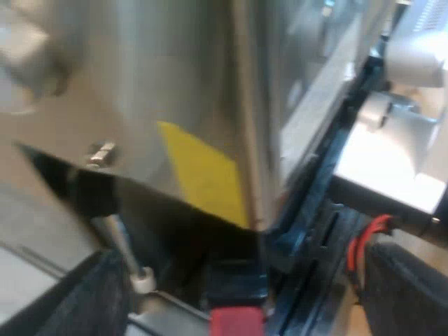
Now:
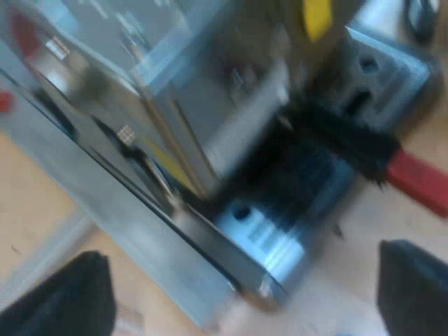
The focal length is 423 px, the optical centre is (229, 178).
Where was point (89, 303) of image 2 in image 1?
on the gripper
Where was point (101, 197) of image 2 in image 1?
[21, 303]
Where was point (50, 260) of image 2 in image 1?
out of view
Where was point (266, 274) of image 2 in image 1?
out of view
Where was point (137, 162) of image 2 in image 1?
[91, 227]
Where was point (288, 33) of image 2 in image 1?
out of view
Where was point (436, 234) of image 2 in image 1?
out of view
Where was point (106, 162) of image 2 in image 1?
[26, 252]
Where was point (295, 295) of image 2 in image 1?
out of view
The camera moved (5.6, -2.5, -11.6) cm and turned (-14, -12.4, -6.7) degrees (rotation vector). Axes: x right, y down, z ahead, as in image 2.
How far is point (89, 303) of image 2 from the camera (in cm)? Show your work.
Match in image 1: it moves with the camera, so can't triangulate
Depth ≈ 10.4 cm
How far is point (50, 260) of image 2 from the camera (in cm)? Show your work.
Match in image 1: out of view, so can't triangulate
Depth ≈ 48.7 cm
